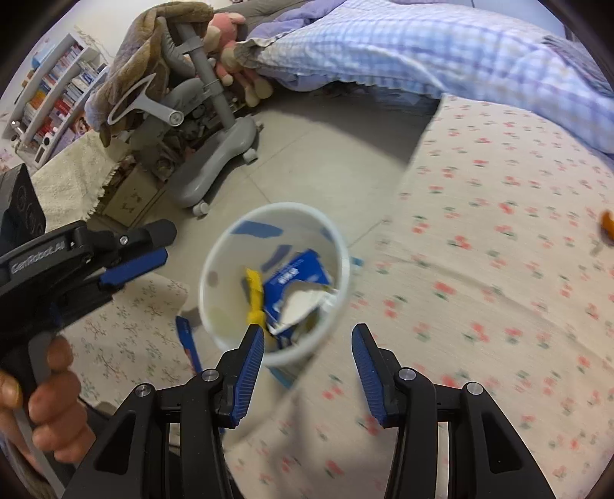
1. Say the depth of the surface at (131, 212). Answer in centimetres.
Around 124.9cm
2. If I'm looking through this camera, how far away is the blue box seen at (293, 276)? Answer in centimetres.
Around 29.9cm
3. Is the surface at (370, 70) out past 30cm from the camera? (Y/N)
Y
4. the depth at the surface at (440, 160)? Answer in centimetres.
Around 21.1cm
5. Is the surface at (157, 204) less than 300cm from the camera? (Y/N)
Y
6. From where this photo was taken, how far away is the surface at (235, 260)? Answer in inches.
Around 12.3in
